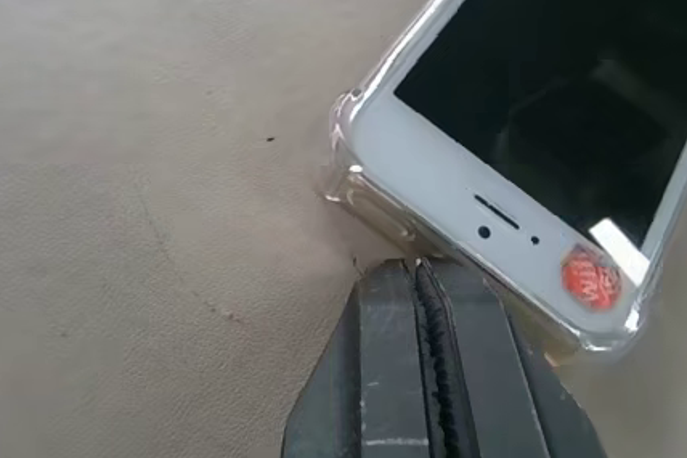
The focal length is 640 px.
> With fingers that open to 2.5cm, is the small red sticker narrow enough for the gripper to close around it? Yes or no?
Yes
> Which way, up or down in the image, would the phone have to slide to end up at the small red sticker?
down
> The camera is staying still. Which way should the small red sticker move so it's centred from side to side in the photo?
left
